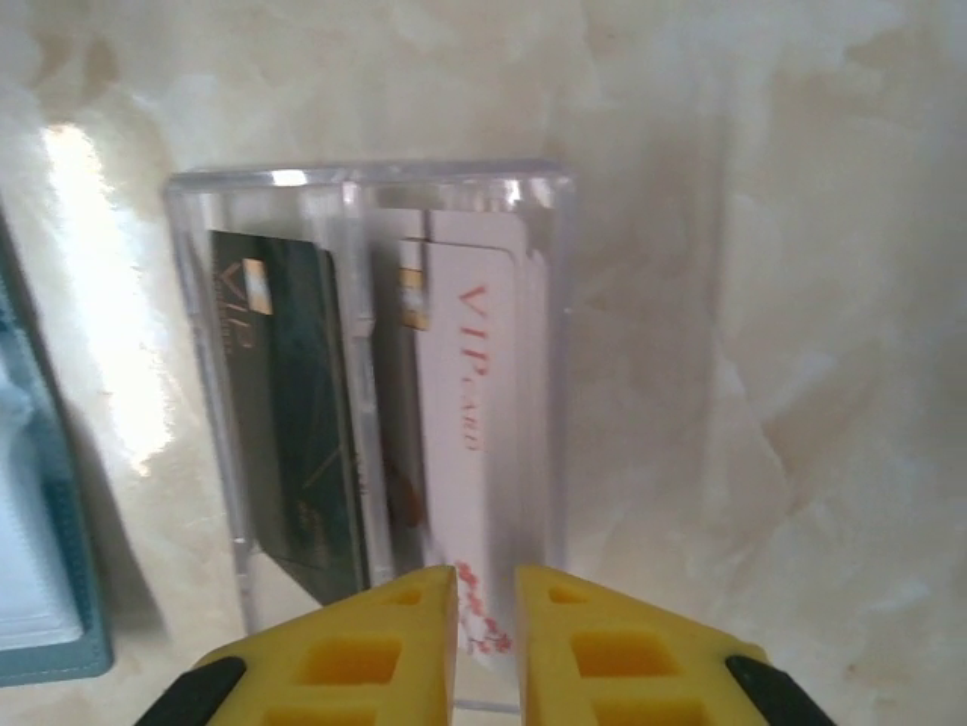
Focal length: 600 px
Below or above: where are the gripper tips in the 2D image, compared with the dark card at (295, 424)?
below
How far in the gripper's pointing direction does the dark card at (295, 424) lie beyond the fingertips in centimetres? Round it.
4 cm
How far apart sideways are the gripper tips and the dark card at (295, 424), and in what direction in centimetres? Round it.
left by 4 cm
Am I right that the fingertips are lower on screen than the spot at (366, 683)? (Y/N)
N
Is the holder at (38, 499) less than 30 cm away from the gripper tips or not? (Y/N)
Y
